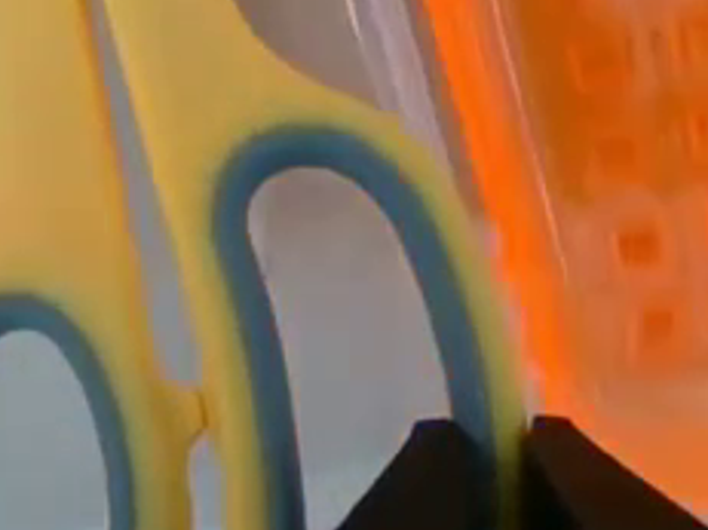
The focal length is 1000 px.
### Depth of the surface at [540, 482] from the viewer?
89 mm.

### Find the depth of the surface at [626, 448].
183 mm.

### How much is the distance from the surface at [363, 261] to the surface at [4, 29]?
86 mm.

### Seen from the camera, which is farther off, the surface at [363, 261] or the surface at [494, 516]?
The surface at [363, 261].

